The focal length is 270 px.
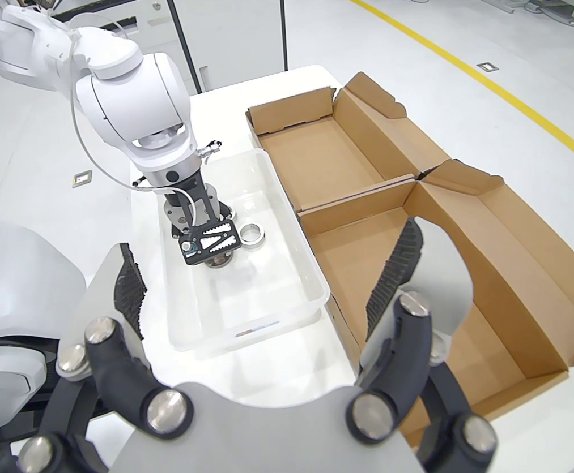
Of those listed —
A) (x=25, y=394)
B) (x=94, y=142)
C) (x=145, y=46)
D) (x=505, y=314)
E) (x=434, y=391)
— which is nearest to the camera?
(x=434, y=391)

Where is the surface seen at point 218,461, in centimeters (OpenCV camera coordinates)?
(-1.4, 4.4, 5.3)

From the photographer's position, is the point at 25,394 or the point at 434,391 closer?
the point at 434,391

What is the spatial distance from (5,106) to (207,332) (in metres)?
3.143

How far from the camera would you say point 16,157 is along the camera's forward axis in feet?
5.537

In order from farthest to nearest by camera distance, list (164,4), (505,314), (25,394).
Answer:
(164,4), (25,394), (505,314)

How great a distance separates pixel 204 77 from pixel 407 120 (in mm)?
758

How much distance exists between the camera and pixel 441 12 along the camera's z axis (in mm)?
2555

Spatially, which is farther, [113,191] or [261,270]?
[113,191]

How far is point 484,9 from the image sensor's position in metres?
2.548

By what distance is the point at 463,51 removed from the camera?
2.113 m

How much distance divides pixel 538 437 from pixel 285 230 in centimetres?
43.4

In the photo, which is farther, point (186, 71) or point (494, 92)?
point (494, 92)

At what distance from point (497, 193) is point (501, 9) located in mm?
3442

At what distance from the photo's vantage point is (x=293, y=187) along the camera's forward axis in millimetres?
551

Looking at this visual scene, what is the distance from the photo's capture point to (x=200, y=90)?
1.039 m

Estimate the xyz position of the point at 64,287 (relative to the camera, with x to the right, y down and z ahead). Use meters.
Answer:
(-0.371, 0.085, 0.432)

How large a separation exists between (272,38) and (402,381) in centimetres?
119.5

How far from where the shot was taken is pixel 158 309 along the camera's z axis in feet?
1.415

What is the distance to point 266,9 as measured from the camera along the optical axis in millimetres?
891

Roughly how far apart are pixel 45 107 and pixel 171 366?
268.0 cm

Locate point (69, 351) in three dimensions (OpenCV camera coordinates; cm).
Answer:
(-6.3, 3.3, 7.5)

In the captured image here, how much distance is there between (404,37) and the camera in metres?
2.299
